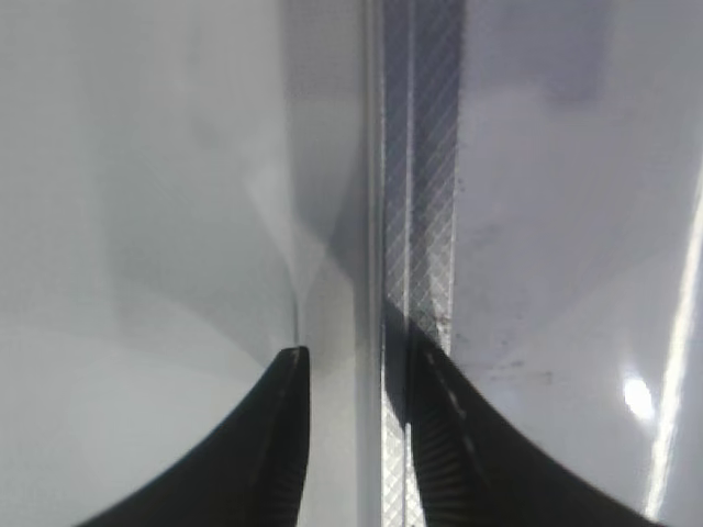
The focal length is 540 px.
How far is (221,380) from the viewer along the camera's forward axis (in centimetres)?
12.8

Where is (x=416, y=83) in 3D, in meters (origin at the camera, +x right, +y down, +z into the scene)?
(0.013, -0.032, 0.108)

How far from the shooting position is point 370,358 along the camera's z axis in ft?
0.421

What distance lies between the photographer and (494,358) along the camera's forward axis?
131 mm

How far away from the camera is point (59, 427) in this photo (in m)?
0.125

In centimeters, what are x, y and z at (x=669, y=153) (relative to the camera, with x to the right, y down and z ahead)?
(7.1, -2.0, 12.2)

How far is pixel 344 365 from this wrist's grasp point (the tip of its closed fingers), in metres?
0.012

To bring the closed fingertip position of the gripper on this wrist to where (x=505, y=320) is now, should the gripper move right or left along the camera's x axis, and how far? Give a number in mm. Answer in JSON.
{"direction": "right", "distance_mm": 34}

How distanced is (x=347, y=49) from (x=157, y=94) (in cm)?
3.8

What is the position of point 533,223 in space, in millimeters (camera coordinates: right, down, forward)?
(41, -5, 121)

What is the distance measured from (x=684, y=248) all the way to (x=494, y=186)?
52 mm

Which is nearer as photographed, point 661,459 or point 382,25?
point 382,25

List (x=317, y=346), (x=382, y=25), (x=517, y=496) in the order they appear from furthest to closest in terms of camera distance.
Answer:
1. (x=317, y=346)
2. (x=382, y=25)
3. (x=517, y=496)

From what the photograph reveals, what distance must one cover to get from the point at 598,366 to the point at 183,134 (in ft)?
0.370

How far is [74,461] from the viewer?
0.420 ft

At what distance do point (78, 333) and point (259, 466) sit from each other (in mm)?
66

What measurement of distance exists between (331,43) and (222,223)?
4.4 centimetres

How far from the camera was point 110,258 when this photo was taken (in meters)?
0.115

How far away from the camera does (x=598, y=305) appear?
0.430 ft

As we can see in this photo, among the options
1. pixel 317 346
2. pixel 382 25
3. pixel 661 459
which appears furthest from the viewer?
pixel 661 459

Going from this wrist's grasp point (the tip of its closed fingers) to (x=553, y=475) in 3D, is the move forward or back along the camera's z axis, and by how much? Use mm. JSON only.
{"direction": "back", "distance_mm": 48}

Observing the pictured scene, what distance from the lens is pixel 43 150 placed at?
0.106m

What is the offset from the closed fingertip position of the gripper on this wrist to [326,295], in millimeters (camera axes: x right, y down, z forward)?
(-8, -24, 4)

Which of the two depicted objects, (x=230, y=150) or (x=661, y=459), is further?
(x=661, y=459)

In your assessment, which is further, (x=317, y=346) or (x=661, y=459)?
(x=661, y=459)

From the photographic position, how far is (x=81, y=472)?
5.08 inches

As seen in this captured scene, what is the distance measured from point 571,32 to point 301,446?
0.322 feet
